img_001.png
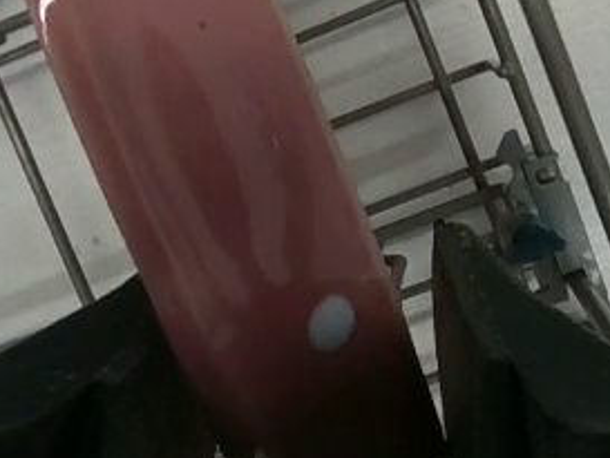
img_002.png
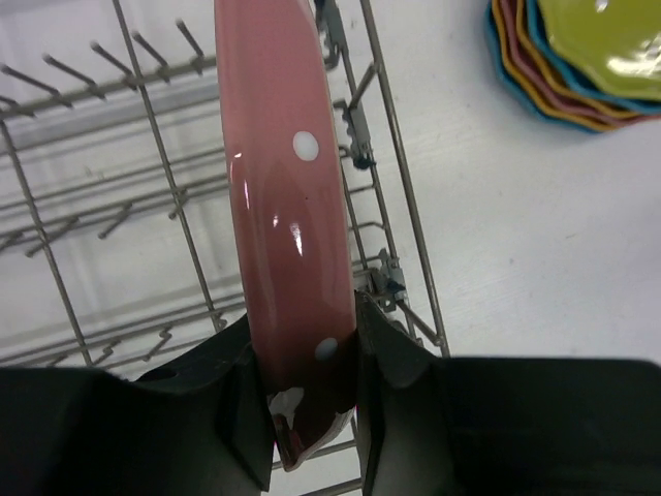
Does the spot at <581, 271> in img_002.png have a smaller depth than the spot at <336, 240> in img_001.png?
no

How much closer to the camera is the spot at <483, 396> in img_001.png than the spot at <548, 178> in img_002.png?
28.9 centimeters

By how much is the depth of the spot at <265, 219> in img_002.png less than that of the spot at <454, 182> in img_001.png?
20.3 centimeters

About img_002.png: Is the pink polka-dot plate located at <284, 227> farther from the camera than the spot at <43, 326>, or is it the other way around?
the spot at <43, 326>

